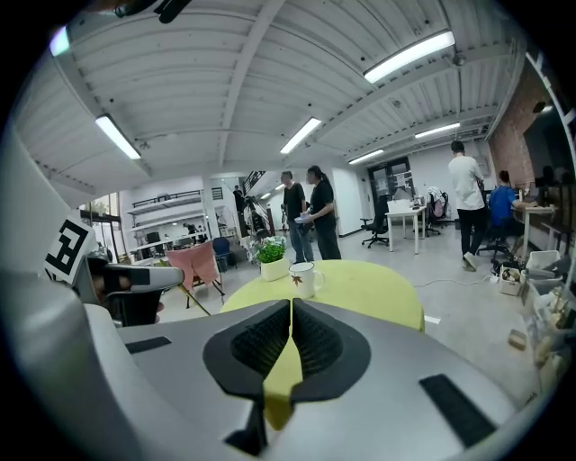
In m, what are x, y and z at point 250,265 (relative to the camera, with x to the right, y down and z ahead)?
(-1.071, 0.863, 3.486)

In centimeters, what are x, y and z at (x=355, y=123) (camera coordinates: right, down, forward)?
(157.9, -268.9, 265.4)

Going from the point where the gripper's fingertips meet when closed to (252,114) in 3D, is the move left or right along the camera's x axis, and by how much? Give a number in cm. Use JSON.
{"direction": "left", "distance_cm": 71.5}

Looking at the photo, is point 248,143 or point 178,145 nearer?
point 178,145

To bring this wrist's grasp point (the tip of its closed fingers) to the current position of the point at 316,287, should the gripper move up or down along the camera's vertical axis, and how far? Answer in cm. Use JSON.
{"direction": "down", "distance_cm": 12.2}

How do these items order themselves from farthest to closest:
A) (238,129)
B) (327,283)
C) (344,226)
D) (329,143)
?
(344,226) → (329,143) → (238,129) → (327,283)

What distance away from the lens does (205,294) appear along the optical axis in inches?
81.61

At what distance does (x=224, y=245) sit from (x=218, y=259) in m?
0.421

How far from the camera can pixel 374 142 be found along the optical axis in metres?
3.561

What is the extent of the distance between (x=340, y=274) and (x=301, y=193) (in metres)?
1.909

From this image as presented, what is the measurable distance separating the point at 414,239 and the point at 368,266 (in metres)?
3.490

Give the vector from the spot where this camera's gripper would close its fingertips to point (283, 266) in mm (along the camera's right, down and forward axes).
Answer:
(-28, 95, 486)

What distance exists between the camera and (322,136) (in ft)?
9.321

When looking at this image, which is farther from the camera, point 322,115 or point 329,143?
point 329,143

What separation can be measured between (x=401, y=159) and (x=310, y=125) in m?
4.502

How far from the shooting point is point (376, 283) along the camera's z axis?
1.311 feet

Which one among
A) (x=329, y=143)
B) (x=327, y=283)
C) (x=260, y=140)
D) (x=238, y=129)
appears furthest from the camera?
(x=329, y=143)

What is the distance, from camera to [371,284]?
40.3 cm

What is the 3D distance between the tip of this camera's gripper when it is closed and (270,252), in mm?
484

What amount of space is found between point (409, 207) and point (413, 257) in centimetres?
96.0

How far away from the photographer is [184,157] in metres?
2.663

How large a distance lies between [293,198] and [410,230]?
3.809m

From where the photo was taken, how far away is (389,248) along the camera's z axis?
264.1 centimetres

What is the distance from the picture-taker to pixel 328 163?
435.9 cm

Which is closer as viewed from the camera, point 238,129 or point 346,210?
point 238,129

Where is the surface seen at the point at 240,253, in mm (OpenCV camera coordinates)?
(-1488, 616, 3875)

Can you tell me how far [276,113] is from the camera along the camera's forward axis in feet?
7.024
